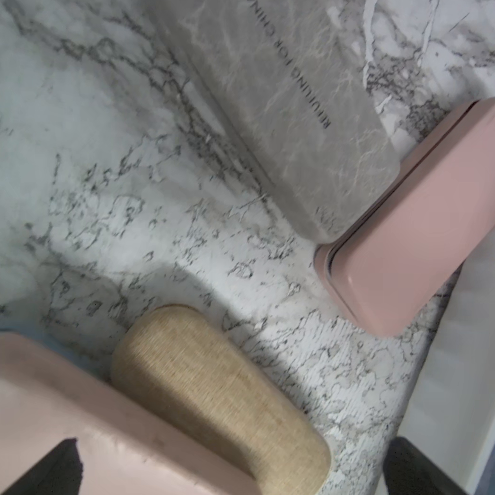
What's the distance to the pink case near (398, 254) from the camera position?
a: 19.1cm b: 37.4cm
a
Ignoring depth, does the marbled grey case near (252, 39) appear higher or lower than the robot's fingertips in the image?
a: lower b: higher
b
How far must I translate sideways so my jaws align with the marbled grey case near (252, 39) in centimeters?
1.3cm to the right.
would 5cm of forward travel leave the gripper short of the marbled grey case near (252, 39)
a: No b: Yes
b
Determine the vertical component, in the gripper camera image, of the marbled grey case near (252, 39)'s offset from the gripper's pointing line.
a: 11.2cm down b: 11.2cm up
b
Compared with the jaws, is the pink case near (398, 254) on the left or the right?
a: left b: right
b
